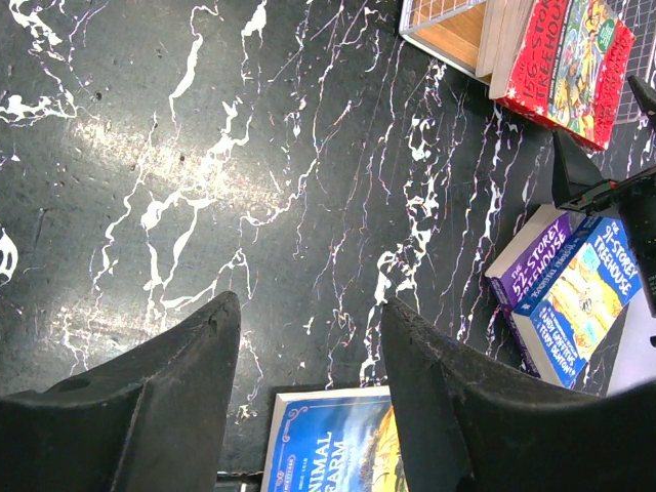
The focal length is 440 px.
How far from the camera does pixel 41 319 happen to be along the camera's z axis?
0.271 m

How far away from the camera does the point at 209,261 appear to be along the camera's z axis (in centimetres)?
32.8

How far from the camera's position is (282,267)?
363 millimetres

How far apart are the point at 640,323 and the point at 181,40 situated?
2.604ft

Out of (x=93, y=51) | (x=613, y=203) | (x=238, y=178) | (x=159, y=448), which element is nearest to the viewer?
(x=159, y=448)

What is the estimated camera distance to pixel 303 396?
0.377m

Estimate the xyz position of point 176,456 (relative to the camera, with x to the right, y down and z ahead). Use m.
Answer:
(-0.028, 0.039, 0.081)

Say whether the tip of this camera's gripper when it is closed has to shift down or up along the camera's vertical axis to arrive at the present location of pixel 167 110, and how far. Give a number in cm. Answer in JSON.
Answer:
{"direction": "up", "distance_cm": 11.2}

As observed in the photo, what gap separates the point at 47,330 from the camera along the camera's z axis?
27.4cm

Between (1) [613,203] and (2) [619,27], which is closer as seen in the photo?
(1) [613,203]

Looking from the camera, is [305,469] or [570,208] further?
[570,208]

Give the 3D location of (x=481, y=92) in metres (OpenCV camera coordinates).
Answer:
(0.162, -0.162, 0.472)

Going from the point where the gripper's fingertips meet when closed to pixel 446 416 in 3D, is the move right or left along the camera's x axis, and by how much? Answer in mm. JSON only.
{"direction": "right", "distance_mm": 27}

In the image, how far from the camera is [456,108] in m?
0.455

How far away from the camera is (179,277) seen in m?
0.317

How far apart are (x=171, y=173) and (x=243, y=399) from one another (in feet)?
0.611

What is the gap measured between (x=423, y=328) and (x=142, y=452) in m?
0.069

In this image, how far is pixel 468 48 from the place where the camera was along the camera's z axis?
438 mm

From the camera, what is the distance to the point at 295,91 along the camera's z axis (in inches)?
13.87

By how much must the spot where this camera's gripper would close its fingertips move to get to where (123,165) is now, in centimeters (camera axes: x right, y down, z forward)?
(-12.9, -7.2, 13.9)

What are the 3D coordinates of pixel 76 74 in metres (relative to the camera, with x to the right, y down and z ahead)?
(-0.155, -0.106, 0.267)

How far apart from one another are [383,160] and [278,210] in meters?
0.117

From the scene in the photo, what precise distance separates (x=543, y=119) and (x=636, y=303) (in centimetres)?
45.8

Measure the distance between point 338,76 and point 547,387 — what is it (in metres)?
0.343

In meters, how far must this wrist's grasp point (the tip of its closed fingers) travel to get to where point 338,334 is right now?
0.262

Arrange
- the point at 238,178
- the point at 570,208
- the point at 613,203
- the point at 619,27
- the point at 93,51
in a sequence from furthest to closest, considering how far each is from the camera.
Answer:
the point at 619,27 → the point at 570,208 → the point at 613,203 → the point at 238,178 → the point at 93,51
